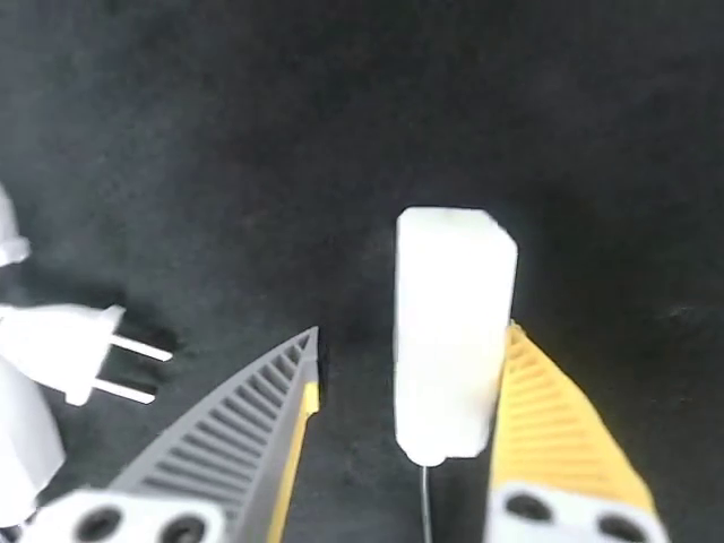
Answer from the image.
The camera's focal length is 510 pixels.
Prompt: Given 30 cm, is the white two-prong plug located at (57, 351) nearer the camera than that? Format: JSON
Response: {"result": true}

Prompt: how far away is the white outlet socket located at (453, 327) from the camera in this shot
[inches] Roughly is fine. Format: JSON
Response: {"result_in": 4}

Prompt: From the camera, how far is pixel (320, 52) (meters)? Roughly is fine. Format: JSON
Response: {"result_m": 0.11}

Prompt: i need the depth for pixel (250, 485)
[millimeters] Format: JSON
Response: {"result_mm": 81}

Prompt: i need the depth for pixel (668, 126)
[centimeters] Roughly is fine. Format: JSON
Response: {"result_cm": 11}

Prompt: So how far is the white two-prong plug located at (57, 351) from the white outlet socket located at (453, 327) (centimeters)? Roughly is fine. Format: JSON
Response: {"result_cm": 9}

